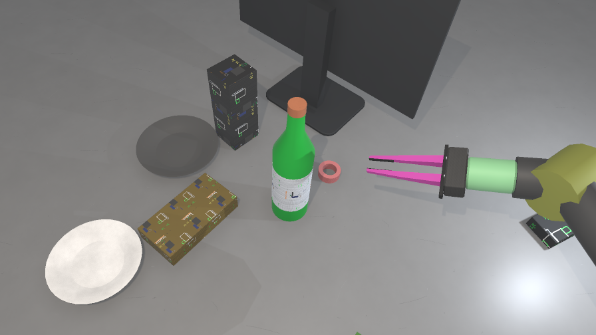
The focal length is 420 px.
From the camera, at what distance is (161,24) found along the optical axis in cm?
125.2

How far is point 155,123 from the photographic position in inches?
38.77

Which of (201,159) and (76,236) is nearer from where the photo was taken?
(76,236)

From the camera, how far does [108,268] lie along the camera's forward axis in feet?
2.575

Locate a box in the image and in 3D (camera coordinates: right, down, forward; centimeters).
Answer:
(188, 218), at (-21.3, 9.9, 81.9)

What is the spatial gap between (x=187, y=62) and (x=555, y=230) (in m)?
0.974

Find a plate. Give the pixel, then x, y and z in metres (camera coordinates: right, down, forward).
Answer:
(177, 145), at (-0.279, -0.050, 0.970)

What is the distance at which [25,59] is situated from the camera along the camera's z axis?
1125mm

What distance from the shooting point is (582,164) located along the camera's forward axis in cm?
59.8

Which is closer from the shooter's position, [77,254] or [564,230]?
[77,254]

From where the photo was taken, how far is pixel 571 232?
86.0 cm

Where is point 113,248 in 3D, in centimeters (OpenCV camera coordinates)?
(-35.6, 15.6, 80.9)

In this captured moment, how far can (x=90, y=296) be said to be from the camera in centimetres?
74.2

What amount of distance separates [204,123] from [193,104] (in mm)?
95

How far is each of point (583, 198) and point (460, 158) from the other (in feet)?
0.569

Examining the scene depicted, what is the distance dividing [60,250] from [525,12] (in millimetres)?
1511

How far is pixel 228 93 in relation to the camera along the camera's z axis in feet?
2.740

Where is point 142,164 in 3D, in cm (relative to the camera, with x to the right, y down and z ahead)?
(-33.8, -0.6, 91.1)
